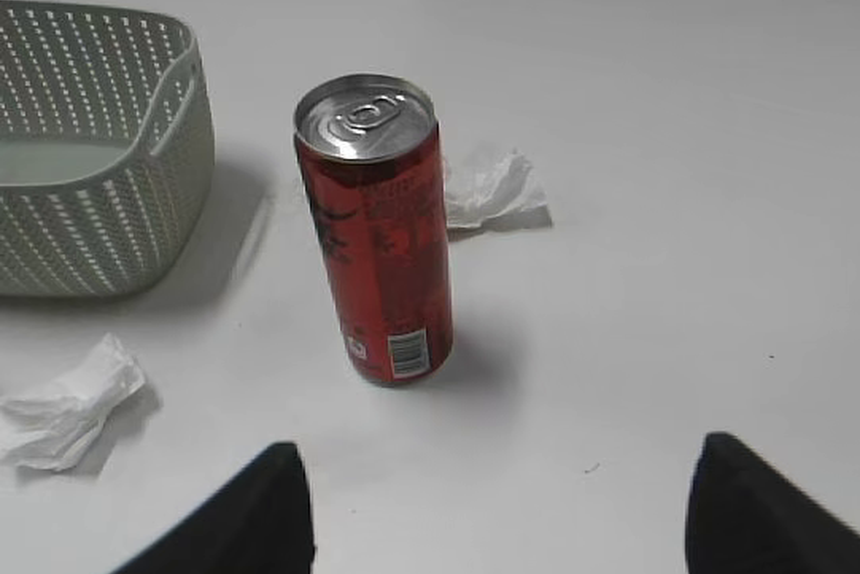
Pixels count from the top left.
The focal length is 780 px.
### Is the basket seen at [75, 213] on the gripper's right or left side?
left

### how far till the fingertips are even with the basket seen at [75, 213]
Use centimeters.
25.8

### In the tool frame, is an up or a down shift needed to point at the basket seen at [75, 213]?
down

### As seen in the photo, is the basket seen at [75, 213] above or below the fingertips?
above

